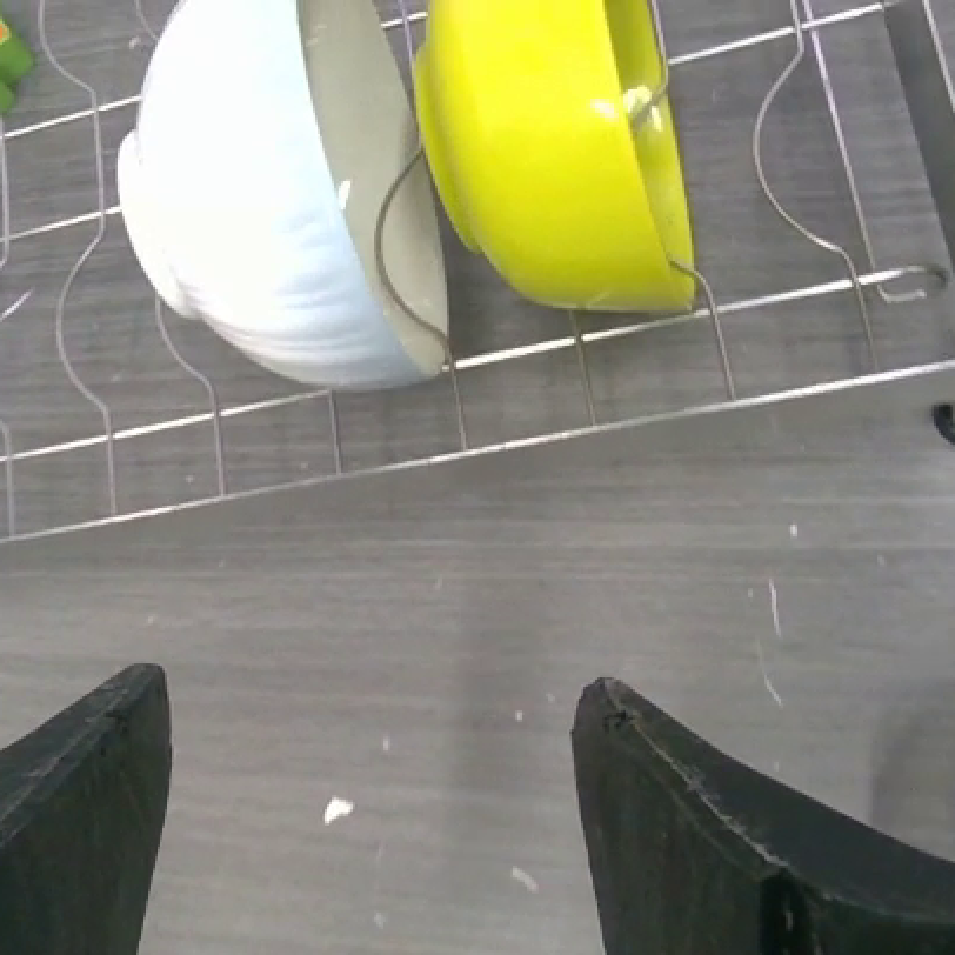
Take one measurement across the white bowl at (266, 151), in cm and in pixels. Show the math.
Physical size ≈ 8.0 cm
Opposite edges: (118, 195), (431, 195)
Size in pixels = 431 − 118 = 313 px
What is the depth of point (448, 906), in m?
0.319
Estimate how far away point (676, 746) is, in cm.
11.1
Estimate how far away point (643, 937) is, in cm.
11.2
